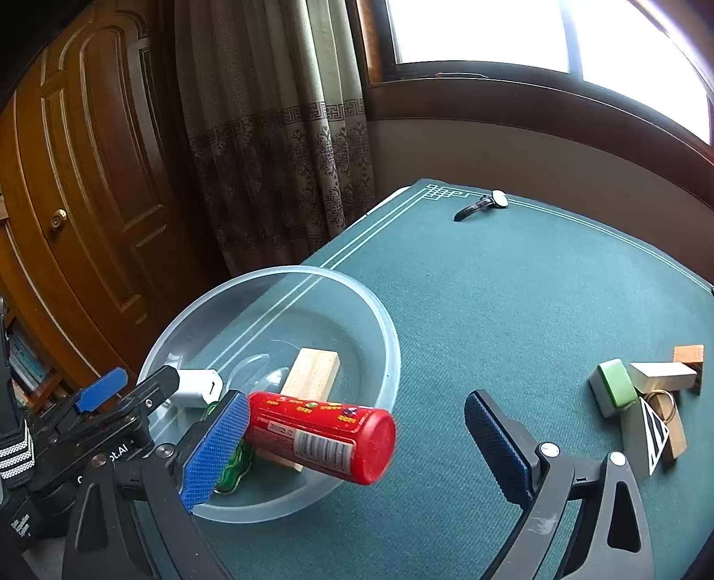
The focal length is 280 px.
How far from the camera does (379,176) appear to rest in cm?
74.2

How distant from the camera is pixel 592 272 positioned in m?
0.239

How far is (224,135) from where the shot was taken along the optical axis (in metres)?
0.628

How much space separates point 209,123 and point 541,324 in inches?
36.78

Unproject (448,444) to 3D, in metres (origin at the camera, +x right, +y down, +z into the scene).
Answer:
(0.057, 0.084, 0.154)

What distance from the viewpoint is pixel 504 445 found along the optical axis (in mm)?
72

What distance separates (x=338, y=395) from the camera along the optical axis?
0.192 metres

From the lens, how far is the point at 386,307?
0.253 m

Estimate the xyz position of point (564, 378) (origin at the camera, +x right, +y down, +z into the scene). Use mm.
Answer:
(159, 51, 164)

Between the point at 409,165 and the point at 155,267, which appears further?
the point at 155,267

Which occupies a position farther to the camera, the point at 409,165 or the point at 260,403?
the point at 409,165

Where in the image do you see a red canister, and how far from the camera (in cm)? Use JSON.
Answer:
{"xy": [321, 437], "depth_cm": 10.7}

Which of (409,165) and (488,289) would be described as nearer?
(488,289)

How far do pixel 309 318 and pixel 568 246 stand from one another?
340mm

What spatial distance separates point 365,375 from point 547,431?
14.1cm

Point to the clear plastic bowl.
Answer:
(384, 339)

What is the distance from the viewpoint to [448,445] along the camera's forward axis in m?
0.153

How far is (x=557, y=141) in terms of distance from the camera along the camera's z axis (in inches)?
15.47

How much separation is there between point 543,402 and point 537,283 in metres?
0.138
